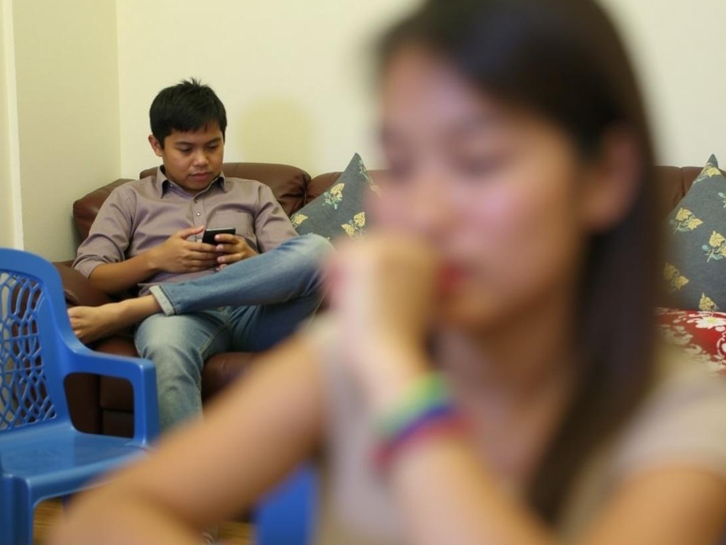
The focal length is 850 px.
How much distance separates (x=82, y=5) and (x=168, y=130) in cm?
78

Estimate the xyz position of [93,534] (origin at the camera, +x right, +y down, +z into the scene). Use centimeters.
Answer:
(-20, 19, 62)

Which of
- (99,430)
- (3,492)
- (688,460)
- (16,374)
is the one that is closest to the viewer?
(688,460)

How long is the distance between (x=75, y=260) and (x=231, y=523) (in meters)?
0.95

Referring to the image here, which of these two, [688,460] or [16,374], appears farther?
[16,374]

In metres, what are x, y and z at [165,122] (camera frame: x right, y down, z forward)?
(-0.62, -0.47, 2.68)

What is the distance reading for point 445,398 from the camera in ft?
1.65

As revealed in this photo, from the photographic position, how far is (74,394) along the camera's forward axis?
2.33 meters

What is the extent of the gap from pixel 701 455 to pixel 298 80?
9.29 feet

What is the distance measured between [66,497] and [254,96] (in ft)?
5.81

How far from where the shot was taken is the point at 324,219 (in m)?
2.83

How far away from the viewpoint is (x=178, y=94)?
2.70 m

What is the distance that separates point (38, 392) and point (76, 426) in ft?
1.16

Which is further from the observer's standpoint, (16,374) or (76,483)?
(16,374)

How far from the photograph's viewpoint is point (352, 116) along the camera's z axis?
3179 mm

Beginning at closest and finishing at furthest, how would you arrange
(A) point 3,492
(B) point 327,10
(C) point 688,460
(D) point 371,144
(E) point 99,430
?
(C) point 688,460 < (D) point 371,144 < (A) point 3,492 < (E) point 99,430 < (B) point 327,10

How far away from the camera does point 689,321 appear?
7.53 feet

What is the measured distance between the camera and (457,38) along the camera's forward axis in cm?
59

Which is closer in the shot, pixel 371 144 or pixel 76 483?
pixel 371 144

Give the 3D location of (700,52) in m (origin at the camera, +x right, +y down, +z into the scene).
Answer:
(1.14, -0.74, 2.90)

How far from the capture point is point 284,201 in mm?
3003

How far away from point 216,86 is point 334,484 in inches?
110

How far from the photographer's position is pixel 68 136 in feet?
9.92
